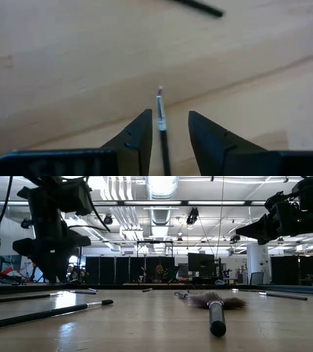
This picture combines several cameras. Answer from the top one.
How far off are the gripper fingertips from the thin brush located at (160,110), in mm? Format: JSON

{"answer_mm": 24}

